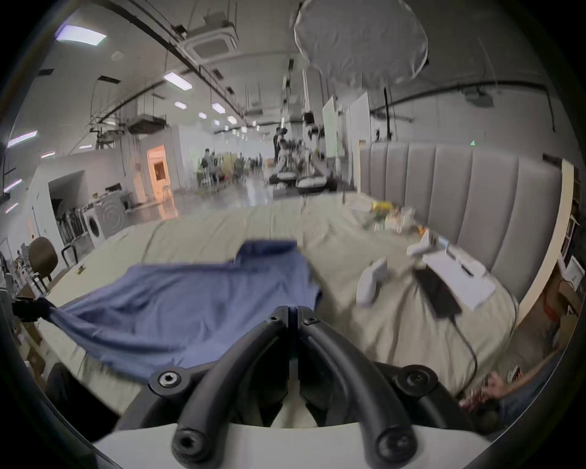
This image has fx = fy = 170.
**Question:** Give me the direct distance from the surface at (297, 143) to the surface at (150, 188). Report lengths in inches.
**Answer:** Around 272.0 in.

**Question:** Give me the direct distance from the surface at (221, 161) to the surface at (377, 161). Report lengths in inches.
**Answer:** Around 256.3 in.

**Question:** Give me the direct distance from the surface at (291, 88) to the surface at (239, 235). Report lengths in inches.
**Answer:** Around 310.6 in.

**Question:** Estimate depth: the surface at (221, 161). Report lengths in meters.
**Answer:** Maybe 5.946 m.

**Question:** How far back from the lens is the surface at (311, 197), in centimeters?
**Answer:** It's 109.0 cm away.

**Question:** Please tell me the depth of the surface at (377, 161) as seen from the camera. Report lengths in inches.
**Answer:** I'd estimate 32.6 in.

